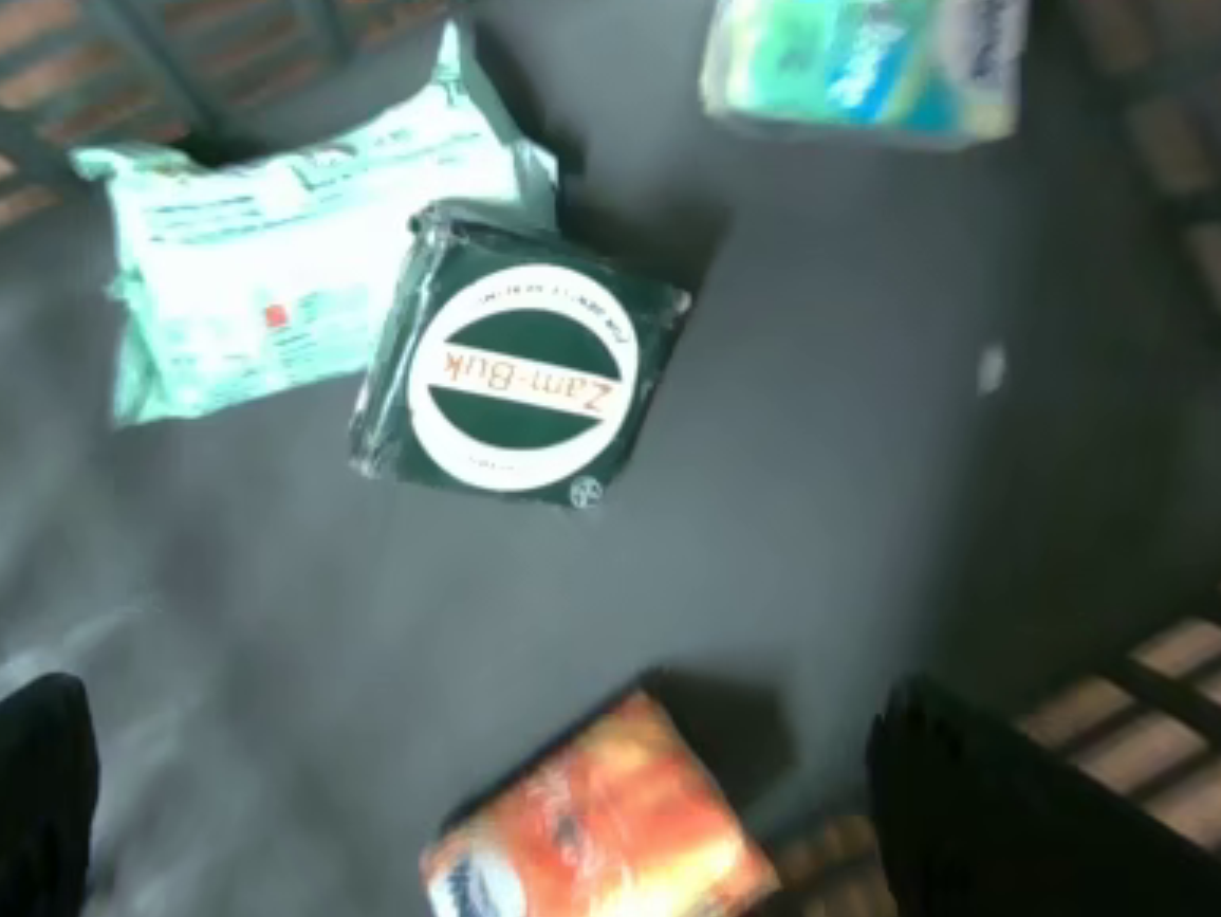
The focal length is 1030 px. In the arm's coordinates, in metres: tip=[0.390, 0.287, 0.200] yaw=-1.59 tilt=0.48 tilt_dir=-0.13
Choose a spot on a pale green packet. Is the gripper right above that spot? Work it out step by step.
Pale green packet: pixel (261, 245)
Where the gripper would land: (431, 514)
Error right in the picture ~ -0.040 m
Error up in the picture ~ 0.064 m
Picture right, in the arm's axes = (cos(yaw), sin(yaw)) = (cos(-1.59), sin(-1.59)) = (-0.019, -1.000)
Picture up, in the arm's axes = (-sin(yaw), cos(yaw)) = (1.000, -0.019)
Move = error right * picture right + error up * picture up = -0.040 * (-0.019, -1.000) + 0.064 * (1.000, -0.019) = (0.065, 0.039) m
New position = tip + move = (0.390, 0.287) + (0.065, 0.039) = (0.455, 0.326) m
Distance to move = sqrt(0.065**2 + 0.039**2) = 0.076 m
Lined up (within 0.02 m)? 0.076 >= 0.02, so no
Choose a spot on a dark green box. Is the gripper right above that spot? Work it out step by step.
Dark green box: pixel (528, 328)
Where the gripper would land: (431, 514)
Error right in the picture ~ 0.019 m
Error up in the picture ~ 0.046 m
Picture right, in the arm's axes = (cos(yaw), sin(yaw)) = (cos(-1.59), sin(-1.59)) = (-0.019, -1.000)
Picture up, in the arm's axes = (-sin(yaw), cos(yaw)) = (1.000, -0.019)
Move = error right * picture right + error up * picture up = 0.019 * (-0.019, -1.000) + 0.046 * (1.000, -0.019) = (0.046, -0.020) m
New position = tip + move = (0.390, 0.287) + (0.046, -0.020) = (0.436, 0.267) m
Distance to move = sqrt(0.046**2 + (-0.020)**2) = 0.050 m
Lined up (within 0.02 m)? 0.050 >= 0.02, so no
